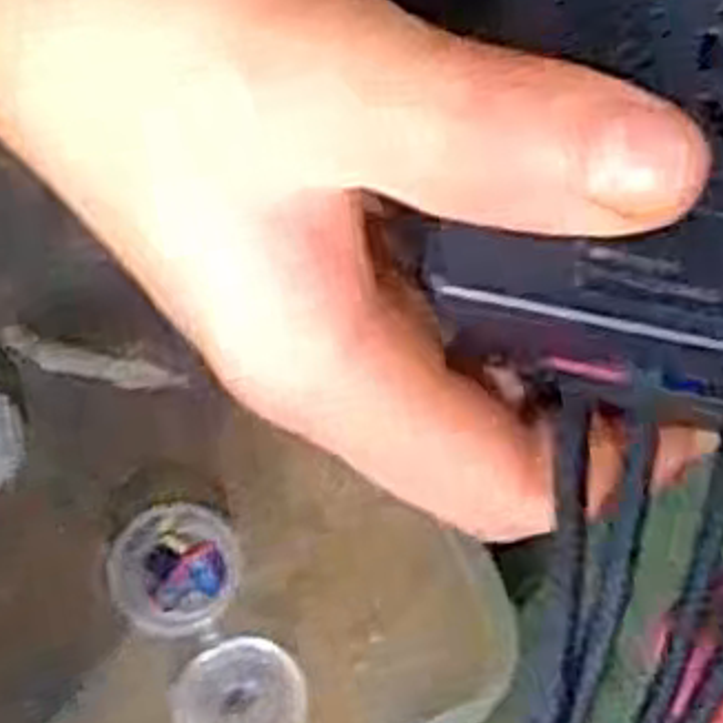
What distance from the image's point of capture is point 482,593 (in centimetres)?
49.7

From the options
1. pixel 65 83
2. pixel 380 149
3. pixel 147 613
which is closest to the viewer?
pixel 380 149

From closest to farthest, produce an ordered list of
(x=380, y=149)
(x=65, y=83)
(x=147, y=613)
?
(x=380, y=149)
(x=65, y=83)
(x=147, y=613)

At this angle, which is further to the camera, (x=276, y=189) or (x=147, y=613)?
(x=147, y=613)

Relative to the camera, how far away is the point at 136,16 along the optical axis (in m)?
0.18

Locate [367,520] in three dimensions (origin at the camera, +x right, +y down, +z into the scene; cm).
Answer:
(0.3, 5.6, 50.7)

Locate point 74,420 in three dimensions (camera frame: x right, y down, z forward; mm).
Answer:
(-101, 20, 512)

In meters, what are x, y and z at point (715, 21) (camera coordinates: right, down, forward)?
(0.047, -0.045, 0.179)

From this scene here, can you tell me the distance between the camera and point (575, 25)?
18.5cm

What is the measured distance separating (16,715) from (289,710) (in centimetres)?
9.4

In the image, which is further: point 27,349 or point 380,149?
point 27,349

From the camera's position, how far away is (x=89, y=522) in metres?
0.51

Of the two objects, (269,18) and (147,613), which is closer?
(269,18)

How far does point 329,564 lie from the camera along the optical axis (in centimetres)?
50.2

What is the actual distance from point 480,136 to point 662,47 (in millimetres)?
33

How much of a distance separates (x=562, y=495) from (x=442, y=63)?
0.237 ft

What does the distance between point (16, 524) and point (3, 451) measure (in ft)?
0.12

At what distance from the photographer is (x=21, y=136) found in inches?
7.95

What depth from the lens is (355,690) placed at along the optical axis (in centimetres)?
49.1

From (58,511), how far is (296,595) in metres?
0.09

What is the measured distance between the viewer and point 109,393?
0.51 metres

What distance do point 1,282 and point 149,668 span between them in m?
0.15

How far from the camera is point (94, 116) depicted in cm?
19.2
